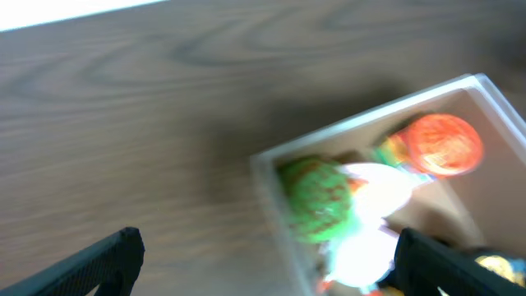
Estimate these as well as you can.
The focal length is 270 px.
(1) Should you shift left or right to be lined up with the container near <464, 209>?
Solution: right
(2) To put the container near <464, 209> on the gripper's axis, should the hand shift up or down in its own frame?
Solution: down
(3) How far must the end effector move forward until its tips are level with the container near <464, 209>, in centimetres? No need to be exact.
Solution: 14
